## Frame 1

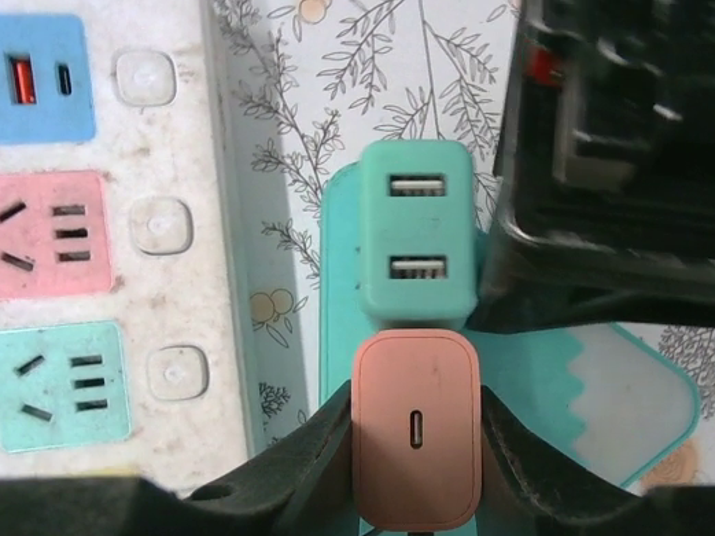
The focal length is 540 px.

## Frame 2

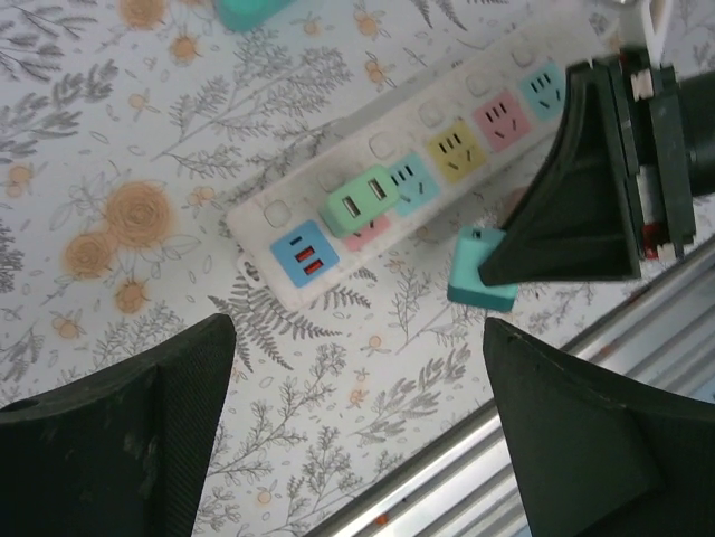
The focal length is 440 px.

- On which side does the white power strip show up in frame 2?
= right
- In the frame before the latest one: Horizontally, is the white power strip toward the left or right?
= left
